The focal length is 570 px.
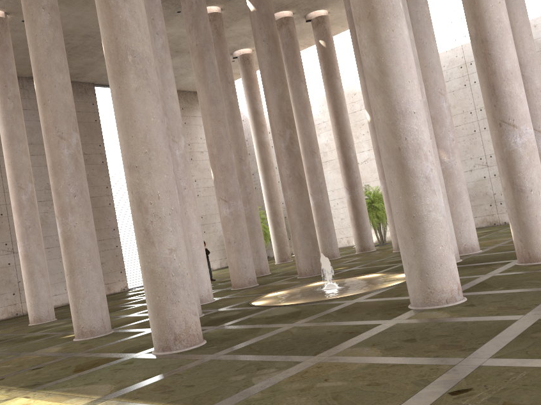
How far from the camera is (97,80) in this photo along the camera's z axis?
1098 inches

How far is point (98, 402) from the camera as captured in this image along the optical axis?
6478mm

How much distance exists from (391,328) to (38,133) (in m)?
22.1

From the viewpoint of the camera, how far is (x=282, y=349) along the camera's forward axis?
7621 millimetres

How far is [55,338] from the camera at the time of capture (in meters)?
13.4

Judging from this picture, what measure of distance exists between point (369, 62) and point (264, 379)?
522 centimetres

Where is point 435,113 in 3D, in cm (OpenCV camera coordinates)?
(454, -246, 1572)

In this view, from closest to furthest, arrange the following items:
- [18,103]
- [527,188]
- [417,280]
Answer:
[417,280]
[527,188]
[18,103]

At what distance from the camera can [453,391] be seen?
477 cm

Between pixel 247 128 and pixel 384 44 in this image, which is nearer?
pixel 384 44

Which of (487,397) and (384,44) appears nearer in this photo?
(487,397)

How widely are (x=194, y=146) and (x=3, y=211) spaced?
1182 cm

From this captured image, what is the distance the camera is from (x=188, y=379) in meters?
6.82

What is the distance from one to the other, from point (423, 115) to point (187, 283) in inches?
179

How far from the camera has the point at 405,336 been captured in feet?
23.2

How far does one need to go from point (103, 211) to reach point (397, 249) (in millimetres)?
14314

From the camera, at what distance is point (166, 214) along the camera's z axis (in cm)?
894

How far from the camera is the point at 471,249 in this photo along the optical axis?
1551cm

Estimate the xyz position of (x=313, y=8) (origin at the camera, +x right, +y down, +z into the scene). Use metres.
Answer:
(1.79, -8.20, 23.93)

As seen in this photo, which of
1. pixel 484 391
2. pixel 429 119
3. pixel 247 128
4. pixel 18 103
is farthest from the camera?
pixel 247 128

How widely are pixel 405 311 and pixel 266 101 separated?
10.5 m

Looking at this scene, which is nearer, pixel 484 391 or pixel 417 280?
pixel 484 391

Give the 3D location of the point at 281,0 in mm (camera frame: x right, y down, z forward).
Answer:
(418, -8018, 22467)
